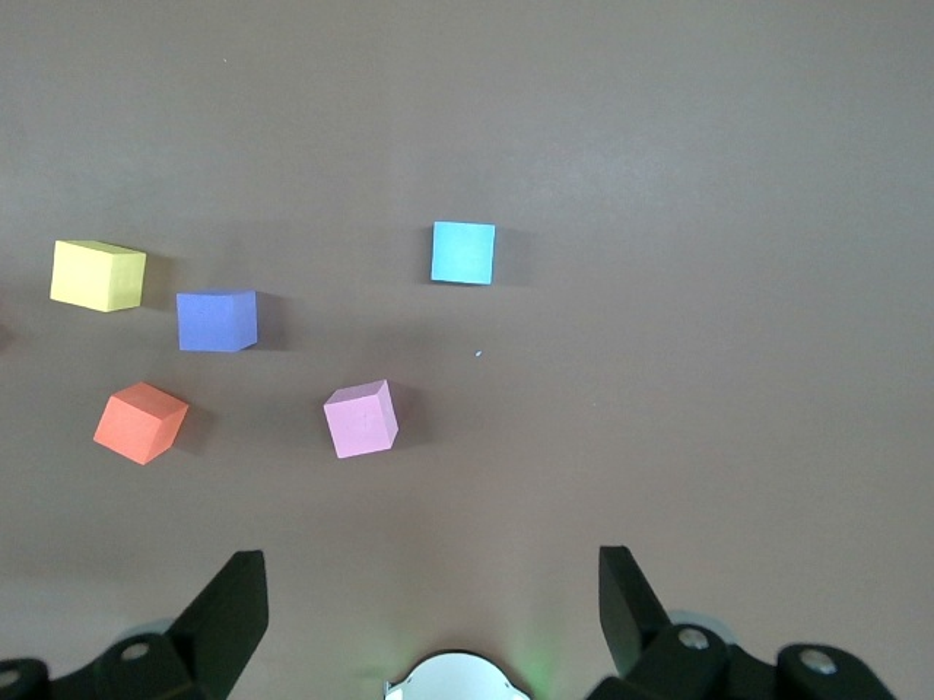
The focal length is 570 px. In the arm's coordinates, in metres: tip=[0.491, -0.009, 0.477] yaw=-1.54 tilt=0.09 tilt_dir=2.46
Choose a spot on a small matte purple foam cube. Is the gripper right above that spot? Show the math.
Small matte purple foam cube: pixel (361, 416)
Going straight down, the gripper lands at: (482, 326)
Error right in the image ≈ -0.126 m
Error up in the image ≈ -0.085 m
Image right, in the arm's axes = (cos(yaw), sin(yaw)) = (cos(-1.54), sin(-1.54)) = (0.031, -1.000)
Image up, in the arm's axes = (-sin(yaw), cos(yaw)) = (1.000, 0.031)
Move = error right × image right + error up × image up = -0.126 × (0.031, -1.000) + (-0.085) × (1.000, 0.031) = (-0.089, 0.123) m
Target = tip + move = (0.491, -0.009) + (-0.089, 0.123) = (0.402, 0.114) m
Length of the move = √((-0.089)² + 0.123²) = 0.152 m
Lined up (within 0.02 m)? 0.152 ≥ 0.02, so no
